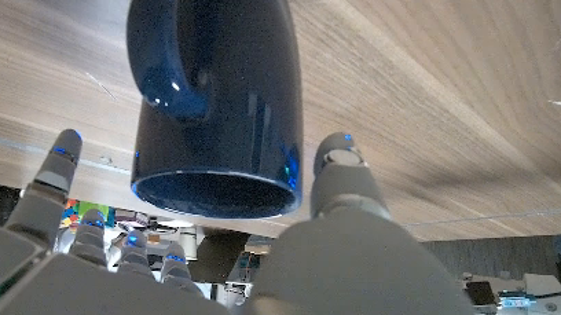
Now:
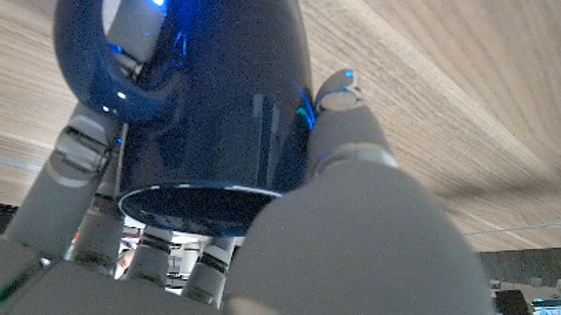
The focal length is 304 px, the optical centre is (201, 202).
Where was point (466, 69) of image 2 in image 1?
[441, 61]
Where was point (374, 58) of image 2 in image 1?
[354, 49]
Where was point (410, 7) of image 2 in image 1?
[385, 2]
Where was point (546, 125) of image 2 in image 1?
[519, 116]
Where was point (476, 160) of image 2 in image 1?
[455, 148]
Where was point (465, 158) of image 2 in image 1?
[445, 147]
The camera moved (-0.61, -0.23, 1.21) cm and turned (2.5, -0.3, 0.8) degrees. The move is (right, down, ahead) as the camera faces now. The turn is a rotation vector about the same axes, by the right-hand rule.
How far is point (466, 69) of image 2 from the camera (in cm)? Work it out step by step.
Match in image 1: (441, 61)
Lens distortion: small, but non-square pixels can throw off triangulation
Depth ~ 16.2 cm
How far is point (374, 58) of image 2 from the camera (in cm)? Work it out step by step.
Match in image 1: (354, 49)
Lens distortion: small, but non-square pixels can throw off triangulation
Depth ~ 16.0 cm
